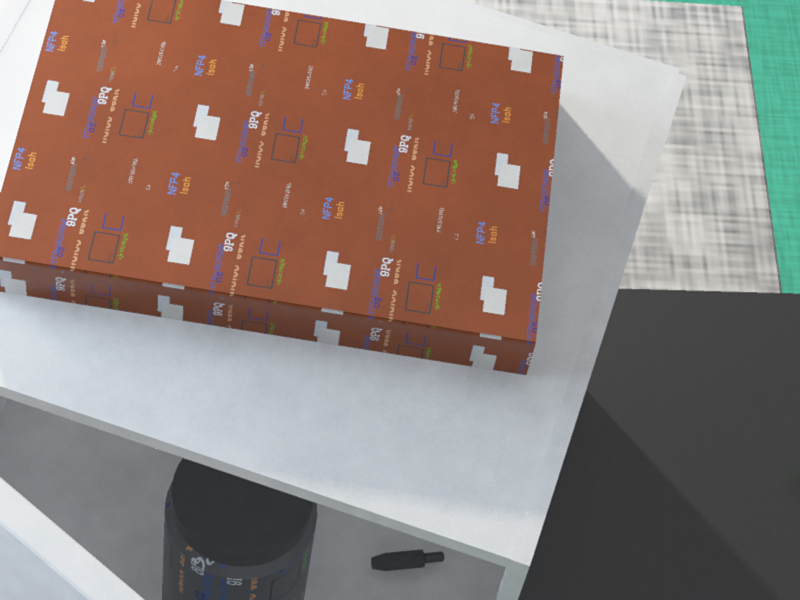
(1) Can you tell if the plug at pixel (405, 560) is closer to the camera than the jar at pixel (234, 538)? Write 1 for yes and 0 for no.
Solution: 0
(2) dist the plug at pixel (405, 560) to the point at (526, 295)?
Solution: I get 11.0 in.
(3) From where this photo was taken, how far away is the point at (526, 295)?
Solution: About 33.5 in.
